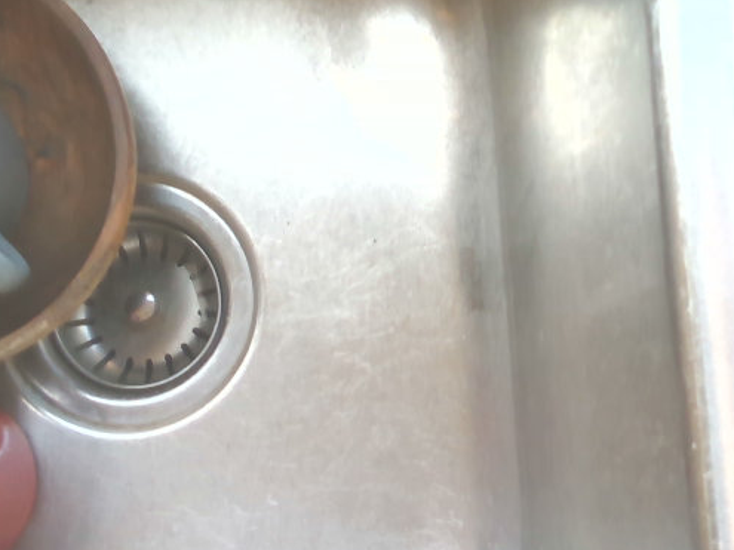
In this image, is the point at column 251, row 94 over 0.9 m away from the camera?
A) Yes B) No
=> B
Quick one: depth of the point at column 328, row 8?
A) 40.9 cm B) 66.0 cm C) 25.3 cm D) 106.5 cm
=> A
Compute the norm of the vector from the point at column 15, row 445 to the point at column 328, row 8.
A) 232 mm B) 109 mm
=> A
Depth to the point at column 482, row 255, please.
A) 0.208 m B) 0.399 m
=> B
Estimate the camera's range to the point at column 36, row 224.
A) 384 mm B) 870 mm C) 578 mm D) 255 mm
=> A
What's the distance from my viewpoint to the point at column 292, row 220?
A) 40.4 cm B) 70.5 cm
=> A
